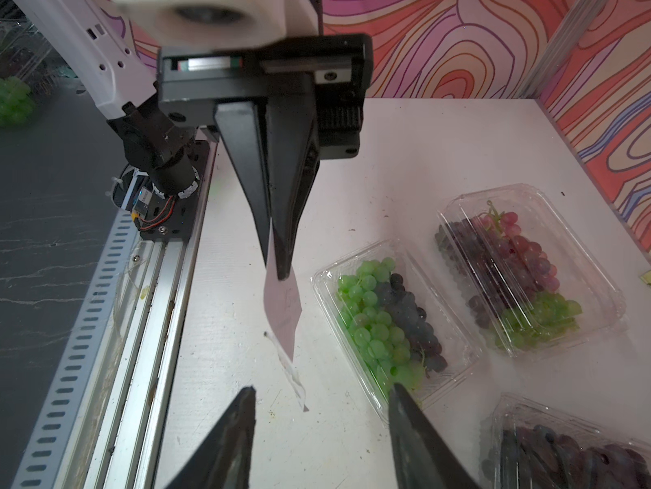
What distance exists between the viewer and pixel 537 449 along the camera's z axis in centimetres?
25.5

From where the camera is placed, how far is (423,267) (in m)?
0.418

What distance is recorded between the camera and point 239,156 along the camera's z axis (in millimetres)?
133

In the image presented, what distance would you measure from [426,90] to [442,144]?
218mm

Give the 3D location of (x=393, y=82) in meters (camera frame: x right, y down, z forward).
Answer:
(0.165, -0.370, 0.669)

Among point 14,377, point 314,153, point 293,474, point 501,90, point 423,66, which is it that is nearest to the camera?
point 314,153

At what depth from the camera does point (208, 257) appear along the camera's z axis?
404 millimetres

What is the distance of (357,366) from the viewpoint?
0.991 feet

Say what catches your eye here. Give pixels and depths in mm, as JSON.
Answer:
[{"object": "green-grape box", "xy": [387, 322], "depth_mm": 316}]

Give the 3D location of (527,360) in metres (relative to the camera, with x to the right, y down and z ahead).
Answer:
(0.265, 0.142, 0.360)

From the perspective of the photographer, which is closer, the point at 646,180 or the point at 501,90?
the point at 646,180

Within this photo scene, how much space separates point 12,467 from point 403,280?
47.0 centimetres

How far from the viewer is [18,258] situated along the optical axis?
0.382 m

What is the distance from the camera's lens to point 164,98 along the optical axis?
12.9 centimetres

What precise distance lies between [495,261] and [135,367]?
0.468 metres

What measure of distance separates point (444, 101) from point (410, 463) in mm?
706

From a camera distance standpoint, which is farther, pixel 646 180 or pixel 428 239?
pixel 646 180

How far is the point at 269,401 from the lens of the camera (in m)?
0.318
